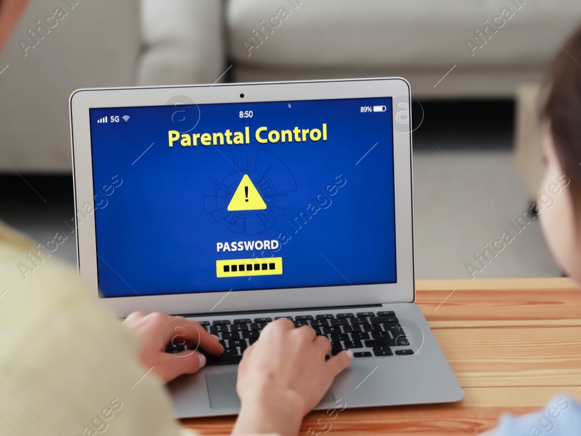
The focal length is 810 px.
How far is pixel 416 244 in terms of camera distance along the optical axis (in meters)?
2.45

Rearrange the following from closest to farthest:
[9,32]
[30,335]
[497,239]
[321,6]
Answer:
[30,335], [9,32], [497,239], [321,6]

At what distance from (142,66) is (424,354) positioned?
6.32ft

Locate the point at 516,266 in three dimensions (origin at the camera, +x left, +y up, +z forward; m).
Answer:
(-0.67, -0.14, 2.38)

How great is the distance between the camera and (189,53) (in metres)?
2.69

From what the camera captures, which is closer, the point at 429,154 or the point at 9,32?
the point at 9,32

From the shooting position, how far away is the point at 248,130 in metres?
0.97

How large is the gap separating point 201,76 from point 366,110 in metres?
1.83

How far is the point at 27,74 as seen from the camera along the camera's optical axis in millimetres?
2427

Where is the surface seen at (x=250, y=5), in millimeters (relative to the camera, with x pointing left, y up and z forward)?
(146, 779, 2976)

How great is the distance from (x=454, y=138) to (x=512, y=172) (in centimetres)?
37

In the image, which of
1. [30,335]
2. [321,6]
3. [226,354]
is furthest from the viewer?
[321,6]

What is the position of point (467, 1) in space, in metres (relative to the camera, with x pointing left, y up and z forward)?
(-0.65, 0.79, 2.96)

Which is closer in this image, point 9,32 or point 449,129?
point 9,32

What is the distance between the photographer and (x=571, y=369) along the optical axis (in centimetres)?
81

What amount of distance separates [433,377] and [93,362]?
47cm

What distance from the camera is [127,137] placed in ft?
3.14

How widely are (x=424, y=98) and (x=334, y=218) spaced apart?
237 cm

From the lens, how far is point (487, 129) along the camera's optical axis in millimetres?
3410

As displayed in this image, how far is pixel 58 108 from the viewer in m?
2.47

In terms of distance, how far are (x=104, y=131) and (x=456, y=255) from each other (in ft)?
5.27

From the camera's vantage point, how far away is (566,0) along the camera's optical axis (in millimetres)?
2941

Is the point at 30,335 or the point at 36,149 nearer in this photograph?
the point at 30,335
